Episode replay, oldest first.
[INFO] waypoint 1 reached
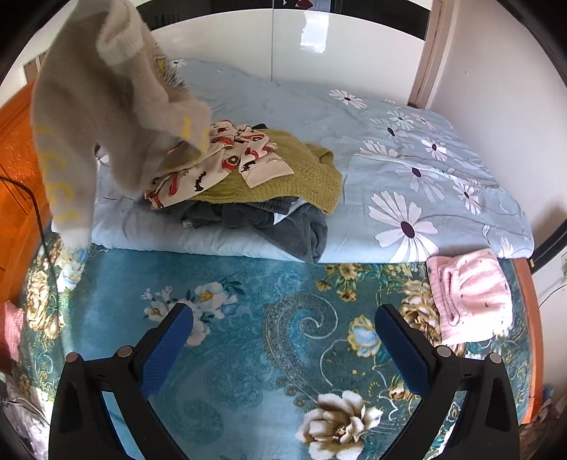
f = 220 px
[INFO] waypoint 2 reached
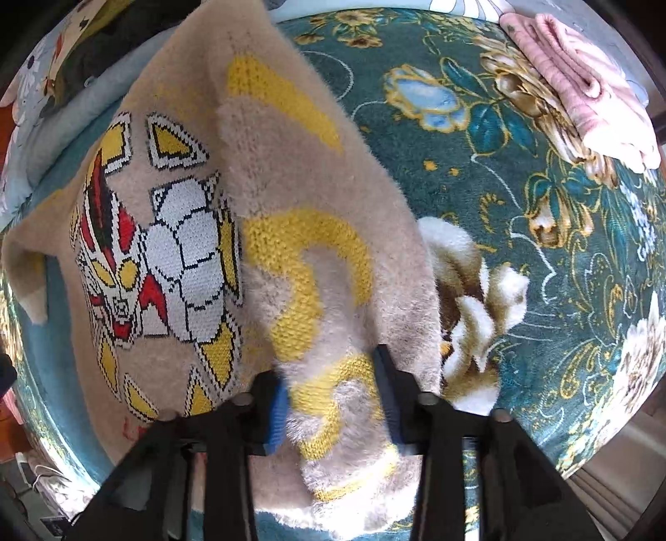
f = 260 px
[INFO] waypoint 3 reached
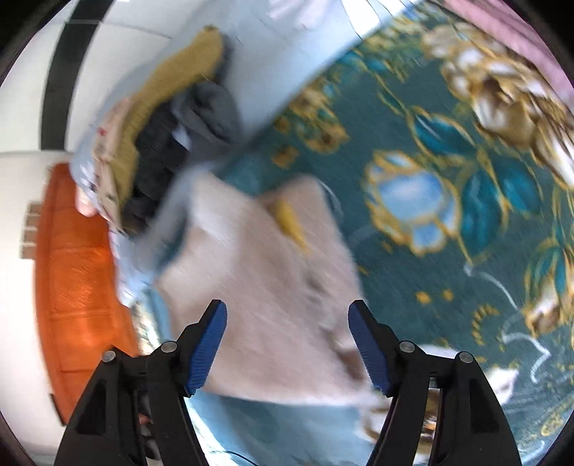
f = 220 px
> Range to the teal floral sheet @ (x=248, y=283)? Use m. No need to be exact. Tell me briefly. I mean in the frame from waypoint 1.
Roughly 0.46 m from the viewpoint.
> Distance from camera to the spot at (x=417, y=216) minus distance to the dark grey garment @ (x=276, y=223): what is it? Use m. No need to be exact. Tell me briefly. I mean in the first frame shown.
The spot at (x=417, y=216) sits 0.08 m further back.
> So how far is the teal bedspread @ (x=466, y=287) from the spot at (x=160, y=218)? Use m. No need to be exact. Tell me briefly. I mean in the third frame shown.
roughly 0.48 m
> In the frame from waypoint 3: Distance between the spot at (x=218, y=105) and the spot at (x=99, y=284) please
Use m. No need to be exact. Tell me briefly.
roughly 1.10 m
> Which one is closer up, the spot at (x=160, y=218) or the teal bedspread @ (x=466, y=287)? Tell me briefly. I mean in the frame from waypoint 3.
Closer: the teal bedspread @ (x=466, y=287)
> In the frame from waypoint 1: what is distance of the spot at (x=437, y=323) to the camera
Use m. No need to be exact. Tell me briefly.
Depth: 0.42 m.
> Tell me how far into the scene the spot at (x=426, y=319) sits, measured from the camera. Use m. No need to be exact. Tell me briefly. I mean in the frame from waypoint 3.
I'd say 0.14 m.
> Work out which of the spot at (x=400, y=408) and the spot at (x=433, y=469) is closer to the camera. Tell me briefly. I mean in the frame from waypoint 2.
The spot at (x=433, y=469) is closest.
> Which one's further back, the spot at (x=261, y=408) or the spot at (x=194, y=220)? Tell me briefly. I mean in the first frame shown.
The spot at (x=194, y=220), by depth.
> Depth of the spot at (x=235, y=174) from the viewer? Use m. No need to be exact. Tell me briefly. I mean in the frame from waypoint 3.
I'd say 0.29 m.
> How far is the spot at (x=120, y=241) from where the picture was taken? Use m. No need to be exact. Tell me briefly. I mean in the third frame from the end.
The depth is 0.44 m.
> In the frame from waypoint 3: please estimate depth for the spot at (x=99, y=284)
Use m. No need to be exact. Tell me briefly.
Approximately 0.80 m.
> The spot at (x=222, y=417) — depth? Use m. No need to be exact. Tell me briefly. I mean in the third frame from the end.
0.31 m or so.
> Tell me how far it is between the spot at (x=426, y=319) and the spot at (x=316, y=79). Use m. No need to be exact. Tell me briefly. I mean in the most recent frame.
Roughly 0.26 m in a straight line.
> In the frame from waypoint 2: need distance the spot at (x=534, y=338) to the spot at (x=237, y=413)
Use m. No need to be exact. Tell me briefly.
It's about 0.23 m.
